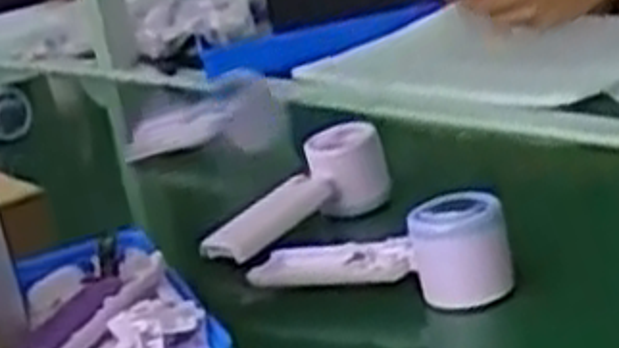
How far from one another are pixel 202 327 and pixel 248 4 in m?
0.881

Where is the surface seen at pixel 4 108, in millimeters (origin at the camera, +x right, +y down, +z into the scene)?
(-297, -64, 1302)

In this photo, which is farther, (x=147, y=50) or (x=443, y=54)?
(x=147, y=50)

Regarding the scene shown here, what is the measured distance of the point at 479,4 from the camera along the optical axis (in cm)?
129.5

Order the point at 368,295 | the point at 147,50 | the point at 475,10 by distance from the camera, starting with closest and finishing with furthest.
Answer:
the point at 368,295, the point at 475,10, the point at 147,50

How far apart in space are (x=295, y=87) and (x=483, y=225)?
23.91 inches

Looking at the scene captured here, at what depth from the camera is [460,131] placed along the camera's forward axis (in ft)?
3.864

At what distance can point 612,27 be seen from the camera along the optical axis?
4.151 feet

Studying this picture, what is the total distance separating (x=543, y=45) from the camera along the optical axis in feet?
4.141

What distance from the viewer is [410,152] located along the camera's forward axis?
47.97 inches

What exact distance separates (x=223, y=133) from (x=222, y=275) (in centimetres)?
29.1

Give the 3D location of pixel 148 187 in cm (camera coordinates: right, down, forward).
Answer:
(-15.1, 1.3, 125.9)

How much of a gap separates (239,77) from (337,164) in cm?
20.3

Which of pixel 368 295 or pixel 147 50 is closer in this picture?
pixel 368 295

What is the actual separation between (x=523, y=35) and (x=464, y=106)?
0.416 feet

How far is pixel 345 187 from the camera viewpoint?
0.969 m

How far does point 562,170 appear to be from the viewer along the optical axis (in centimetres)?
116.5

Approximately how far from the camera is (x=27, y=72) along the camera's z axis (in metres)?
1.783

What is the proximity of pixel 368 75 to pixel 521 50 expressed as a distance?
18.0 centimetres

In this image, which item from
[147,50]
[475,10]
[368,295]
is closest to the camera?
[368,295]

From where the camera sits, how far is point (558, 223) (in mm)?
1228

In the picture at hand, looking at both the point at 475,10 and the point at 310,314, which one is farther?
the point at 475,10

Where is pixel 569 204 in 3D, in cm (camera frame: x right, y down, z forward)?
(23.5, 2.8, 121.1)
